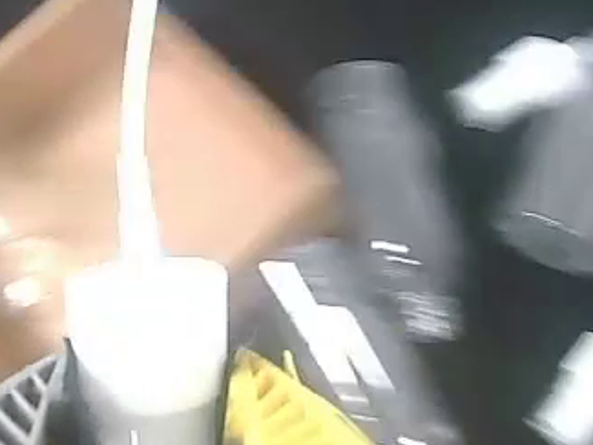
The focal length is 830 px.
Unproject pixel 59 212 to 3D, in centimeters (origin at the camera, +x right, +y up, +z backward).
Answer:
(-11.8, 0.5, -40.3)

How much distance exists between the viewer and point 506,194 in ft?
1.215

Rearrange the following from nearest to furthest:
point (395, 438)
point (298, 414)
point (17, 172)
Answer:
point (298, 414)
point (395, 438)
point (17, 172)

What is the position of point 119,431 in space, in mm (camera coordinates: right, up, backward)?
(-26, -31, -121)

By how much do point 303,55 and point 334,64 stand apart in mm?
17

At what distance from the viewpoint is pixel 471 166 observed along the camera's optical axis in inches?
14.92

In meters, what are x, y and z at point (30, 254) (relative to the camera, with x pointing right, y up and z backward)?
(-0.129, -0.015, -0.391)

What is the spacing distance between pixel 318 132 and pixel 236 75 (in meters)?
0.056

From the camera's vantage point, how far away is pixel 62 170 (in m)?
0.407

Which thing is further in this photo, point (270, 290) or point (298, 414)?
point (270, 290)

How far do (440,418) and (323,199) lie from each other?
109mm

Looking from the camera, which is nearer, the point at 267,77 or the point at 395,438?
the point at 395,438

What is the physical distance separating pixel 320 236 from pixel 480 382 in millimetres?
90

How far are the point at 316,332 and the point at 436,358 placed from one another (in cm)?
4.9

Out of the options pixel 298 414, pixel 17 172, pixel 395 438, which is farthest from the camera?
pixel 17 172

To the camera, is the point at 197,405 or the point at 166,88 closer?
the point at 197,405

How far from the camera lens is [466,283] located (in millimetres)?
356

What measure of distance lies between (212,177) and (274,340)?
0.089 metres

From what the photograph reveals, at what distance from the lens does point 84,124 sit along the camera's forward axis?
40.6cm

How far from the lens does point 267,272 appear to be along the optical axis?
37.2 centimetres

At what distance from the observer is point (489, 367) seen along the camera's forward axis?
0.342 metres

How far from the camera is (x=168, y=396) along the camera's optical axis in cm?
11.9

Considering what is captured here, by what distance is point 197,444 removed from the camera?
12.5 cm
